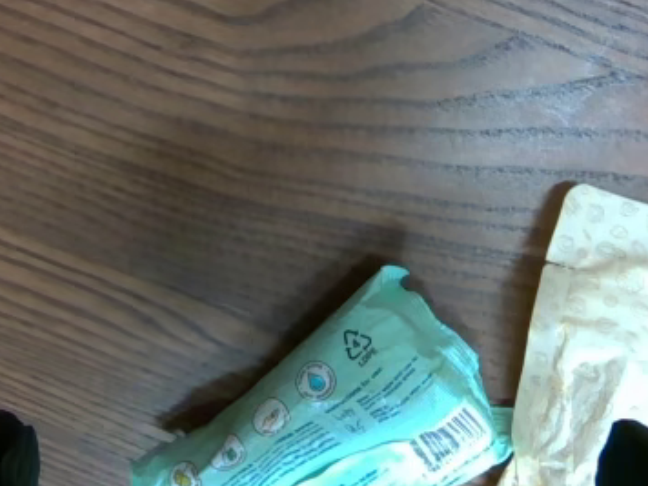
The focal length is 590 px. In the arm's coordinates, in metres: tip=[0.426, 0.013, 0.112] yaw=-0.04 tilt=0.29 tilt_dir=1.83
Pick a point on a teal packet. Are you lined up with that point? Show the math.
Teal packet: at (324, 426)
Going straight down, the gripper lands at: (336, 273)
Offset right in the picture ≈ -0.001 m
Offset up in the picture ≈ -0.046 m
Picture right, in the arm's axes = (cos(yaw), sin(yaw)) = (cos(-0.04), sin(-0.04)) = (0.999, -0.040)
Picture up, in the arm's axes = (-sin(yaw), cos(yaw)) = (0.040, 0.999)
Move = offset right × picture right + offset up × picture up = -0.001 × (0.999, -0.040) + (-0.046) × (0.040, 0.999) = (-0.003, -0.046) m
New position = tip + move = (0.426, 0.013) + (-0.003, -0.046) = (0.423, -0.033) m
Length of the move = √((-0.003)² + (-0.046)²) = 0.046 m
Lined up (within 0.02 m)? 0.046 ≥ 0.02, so no
